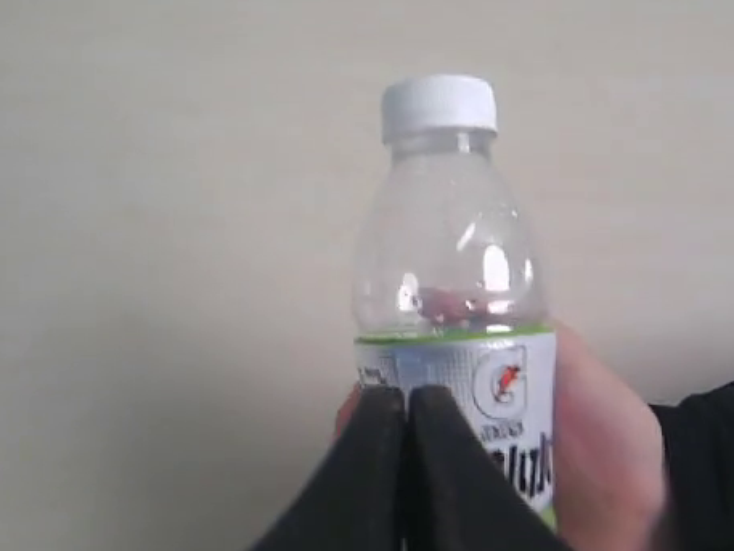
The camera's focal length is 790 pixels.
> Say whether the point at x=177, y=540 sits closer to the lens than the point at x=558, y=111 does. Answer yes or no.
Yes
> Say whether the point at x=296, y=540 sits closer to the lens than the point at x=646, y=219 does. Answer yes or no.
Yes
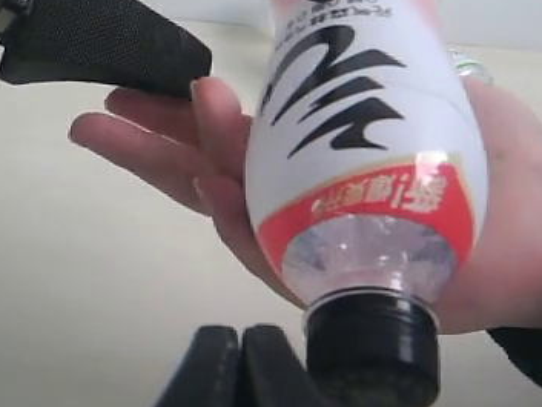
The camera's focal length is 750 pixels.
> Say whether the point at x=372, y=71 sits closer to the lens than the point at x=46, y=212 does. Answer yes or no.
Yes
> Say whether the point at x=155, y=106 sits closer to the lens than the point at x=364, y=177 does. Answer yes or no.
No
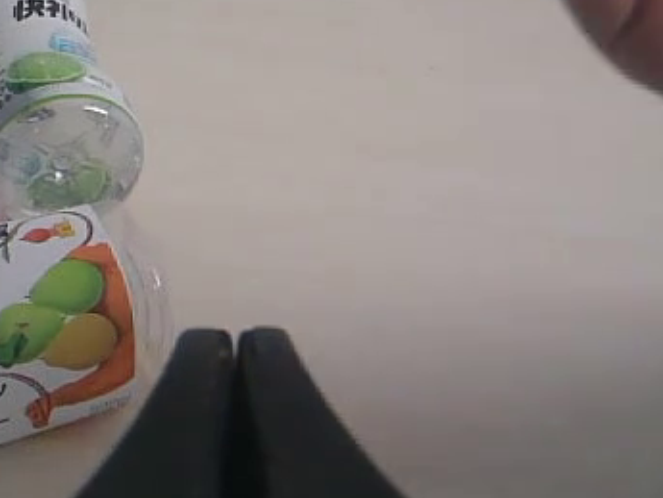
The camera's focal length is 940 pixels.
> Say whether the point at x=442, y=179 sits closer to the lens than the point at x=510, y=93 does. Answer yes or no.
Yes
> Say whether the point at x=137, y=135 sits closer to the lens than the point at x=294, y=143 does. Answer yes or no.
Yes
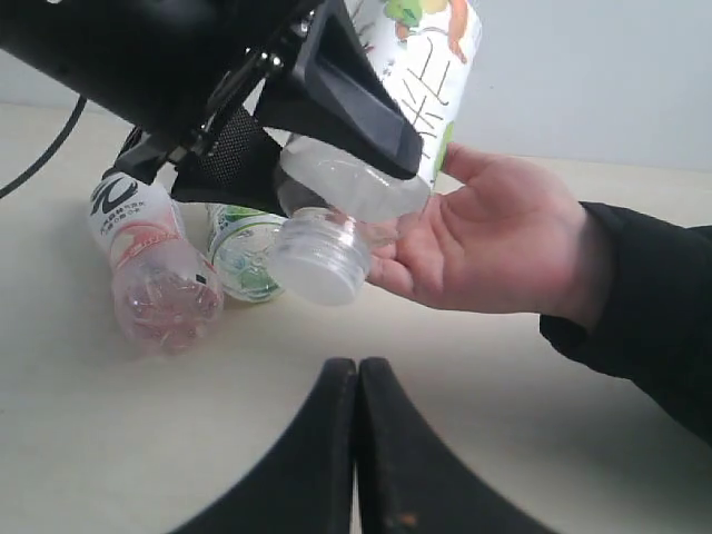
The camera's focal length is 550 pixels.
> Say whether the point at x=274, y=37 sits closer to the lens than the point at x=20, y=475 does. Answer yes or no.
Yes
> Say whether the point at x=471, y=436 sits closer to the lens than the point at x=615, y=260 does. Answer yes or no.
No
